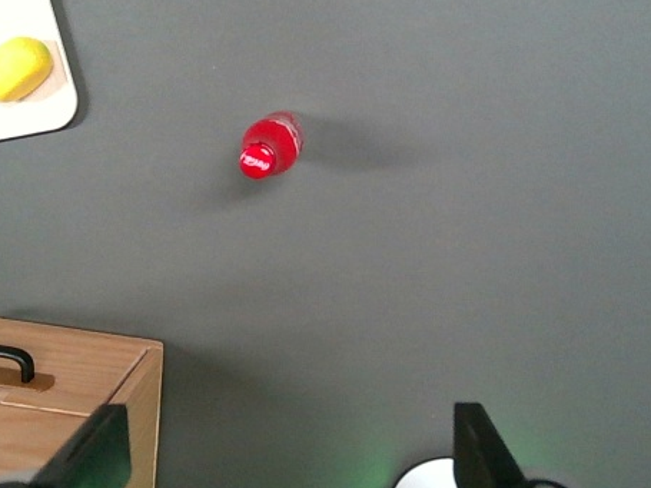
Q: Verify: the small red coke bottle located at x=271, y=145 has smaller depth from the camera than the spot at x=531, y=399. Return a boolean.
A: true
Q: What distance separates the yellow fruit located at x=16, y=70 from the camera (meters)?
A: 0.539 m
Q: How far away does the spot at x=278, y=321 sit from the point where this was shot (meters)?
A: 0.663 m
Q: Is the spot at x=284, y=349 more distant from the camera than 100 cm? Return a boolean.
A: false
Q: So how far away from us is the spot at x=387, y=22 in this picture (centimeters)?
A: 56.2 cm
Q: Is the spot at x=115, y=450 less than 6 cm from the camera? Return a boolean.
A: false
